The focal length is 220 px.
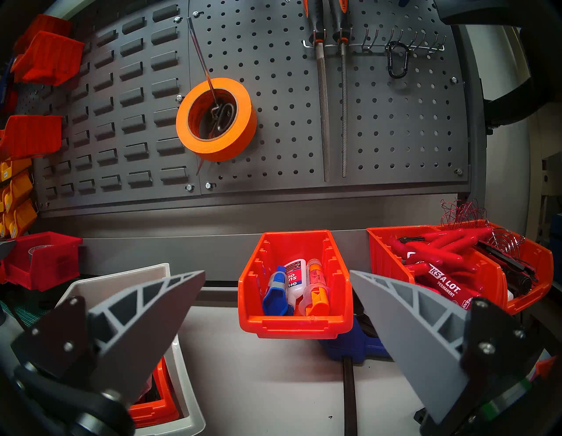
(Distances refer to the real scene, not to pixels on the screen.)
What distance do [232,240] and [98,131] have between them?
0.349 m

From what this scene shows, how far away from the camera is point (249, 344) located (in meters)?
0.312

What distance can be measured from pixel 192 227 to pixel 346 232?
353 mm

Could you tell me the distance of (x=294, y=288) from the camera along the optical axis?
258 millimetres

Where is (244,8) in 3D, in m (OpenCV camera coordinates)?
(-0.054, -0.343, 0.295)

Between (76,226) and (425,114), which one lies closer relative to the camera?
(425,114)

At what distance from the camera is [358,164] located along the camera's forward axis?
0.329m

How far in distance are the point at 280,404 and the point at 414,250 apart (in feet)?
0.763

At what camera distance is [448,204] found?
0.434 meters

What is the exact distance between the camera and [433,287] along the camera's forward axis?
0.206 metres

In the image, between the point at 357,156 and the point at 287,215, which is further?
the point at 287,215

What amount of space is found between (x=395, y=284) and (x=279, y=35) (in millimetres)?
385

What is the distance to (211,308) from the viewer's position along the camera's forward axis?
41.2 cm

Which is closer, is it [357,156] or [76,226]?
[357,156]

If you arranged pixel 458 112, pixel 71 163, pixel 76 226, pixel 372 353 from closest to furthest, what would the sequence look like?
pixel 372 353
pixel 458 112
pixel 71 163
pixel 76 226

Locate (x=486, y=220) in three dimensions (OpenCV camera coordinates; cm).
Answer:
(32.6, 0.6, 27.9)

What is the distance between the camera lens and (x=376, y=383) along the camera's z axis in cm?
22.5

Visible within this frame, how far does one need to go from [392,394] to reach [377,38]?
489 mm

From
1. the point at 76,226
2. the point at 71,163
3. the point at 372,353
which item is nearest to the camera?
the point at 372,353

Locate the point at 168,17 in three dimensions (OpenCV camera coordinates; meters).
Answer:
(-0.196, -0.360, 0.308)

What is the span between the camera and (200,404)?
0.215 m

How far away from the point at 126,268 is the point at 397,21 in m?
0.650

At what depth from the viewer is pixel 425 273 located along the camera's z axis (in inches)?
7.81
